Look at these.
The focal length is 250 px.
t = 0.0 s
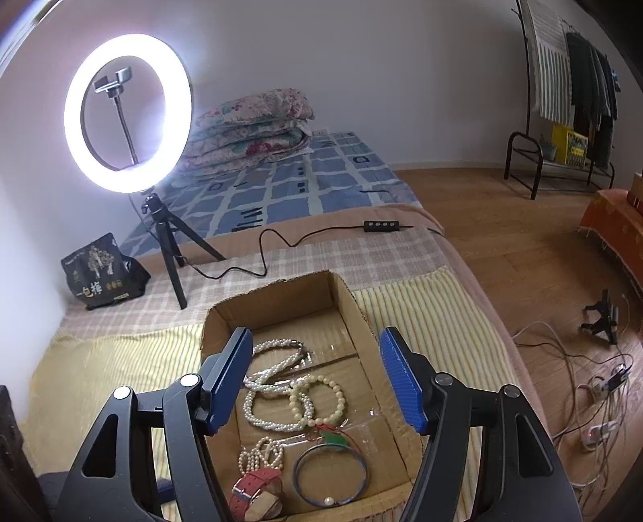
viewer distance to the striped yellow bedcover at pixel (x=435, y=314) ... 11.4 inches.
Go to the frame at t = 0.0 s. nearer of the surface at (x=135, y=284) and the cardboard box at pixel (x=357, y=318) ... The cardboard box at pixel (x=357, y=318).
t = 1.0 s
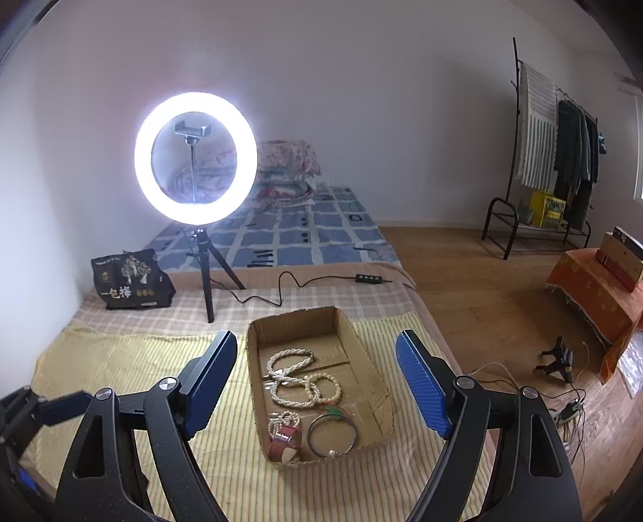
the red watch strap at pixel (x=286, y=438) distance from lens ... 9.5 inches.
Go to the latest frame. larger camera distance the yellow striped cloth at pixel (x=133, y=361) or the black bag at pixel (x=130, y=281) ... The black bag.
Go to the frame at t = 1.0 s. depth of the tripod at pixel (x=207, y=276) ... 19.8 inches.
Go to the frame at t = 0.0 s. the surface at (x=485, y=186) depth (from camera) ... 48.5 inches.
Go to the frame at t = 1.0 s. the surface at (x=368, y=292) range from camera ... 23.0 inches.
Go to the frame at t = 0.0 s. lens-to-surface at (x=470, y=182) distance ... 50.9 inches.
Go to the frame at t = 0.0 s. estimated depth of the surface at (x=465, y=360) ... 9.2 inches.
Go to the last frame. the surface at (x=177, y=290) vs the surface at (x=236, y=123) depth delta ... 10.1 inches.
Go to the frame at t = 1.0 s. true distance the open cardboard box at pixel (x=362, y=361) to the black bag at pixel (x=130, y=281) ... 22.2 inches.
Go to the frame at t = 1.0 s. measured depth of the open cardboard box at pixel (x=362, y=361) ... 14.4 inches.
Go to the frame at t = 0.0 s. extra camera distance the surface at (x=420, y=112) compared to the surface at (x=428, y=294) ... 36.7 inches.
